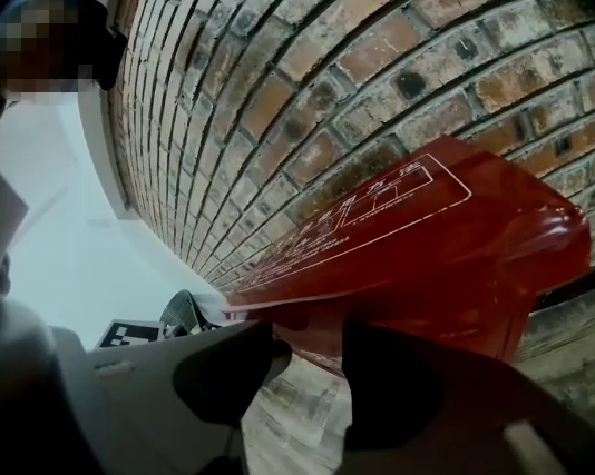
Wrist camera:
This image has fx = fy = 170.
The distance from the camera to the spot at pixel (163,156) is 43.4 cm.
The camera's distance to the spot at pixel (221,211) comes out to 48.1 cm.
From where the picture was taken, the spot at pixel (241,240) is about 53.9 cm away.
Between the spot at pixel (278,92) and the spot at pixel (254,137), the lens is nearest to the spot at pixel (278,92).
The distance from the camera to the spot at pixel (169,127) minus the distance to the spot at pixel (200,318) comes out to -52.1 cm.
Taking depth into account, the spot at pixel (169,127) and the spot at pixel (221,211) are 28.0 cm apart.
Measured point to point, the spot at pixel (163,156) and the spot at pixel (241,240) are 38.4 cm apart.
